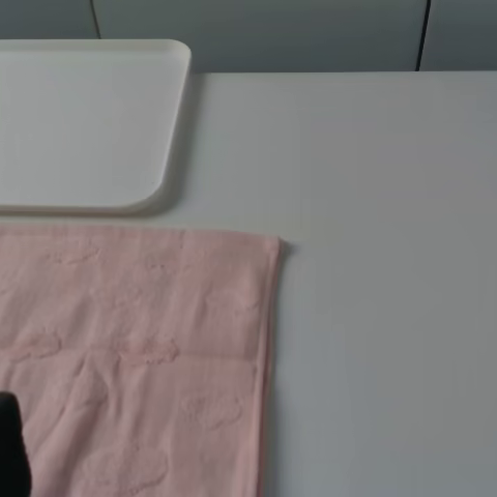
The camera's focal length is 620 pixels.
Prompt: Estimate the distance between the fingertips and the pink cloth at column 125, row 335. I need it in inches. Just the number.
Response: 12.7

